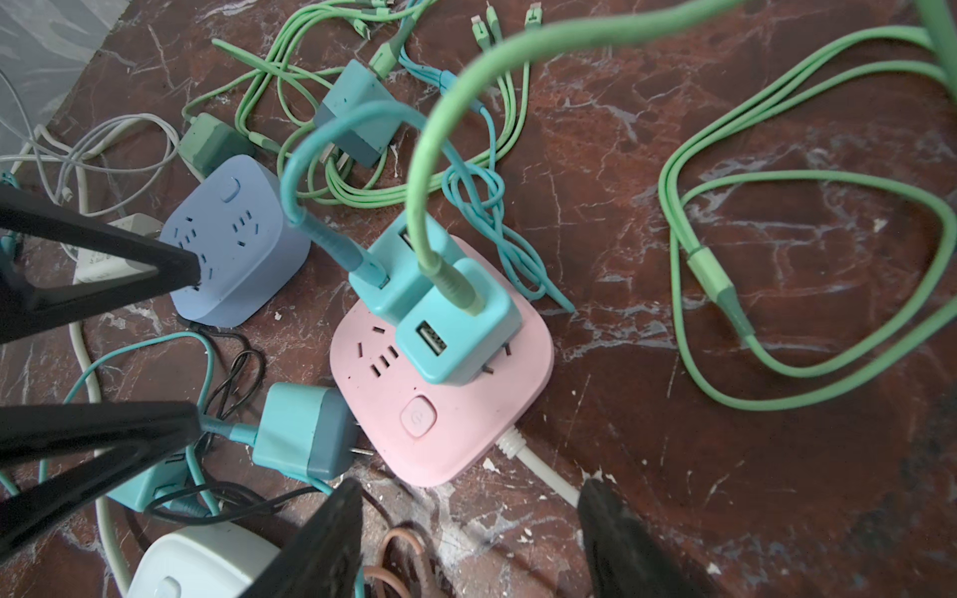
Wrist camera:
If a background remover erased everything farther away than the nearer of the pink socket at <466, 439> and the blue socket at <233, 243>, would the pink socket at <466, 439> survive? Yes.
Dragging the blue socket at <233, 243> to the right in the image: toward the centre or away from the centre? Toward the centre.
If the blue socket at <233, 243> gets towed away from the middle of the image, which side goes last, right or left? Right.
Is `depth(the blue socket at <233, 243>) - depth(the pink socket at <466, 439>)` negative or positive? Positive.
